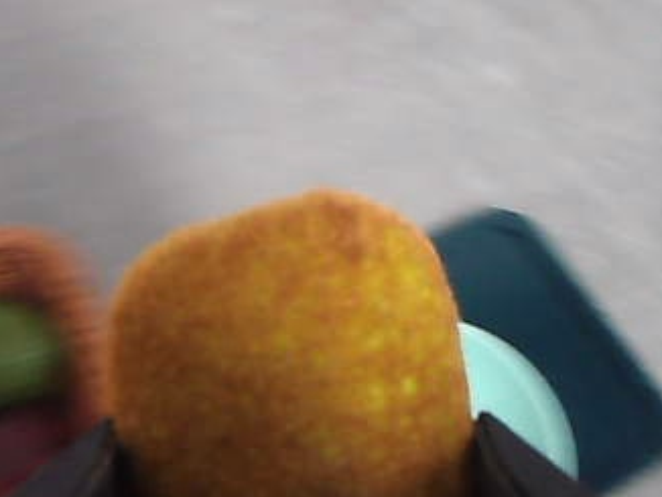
- How long is a straight line from the fingertips to the upright golden fruit @ (297, 447)? In centimeters, please.
= 1.9
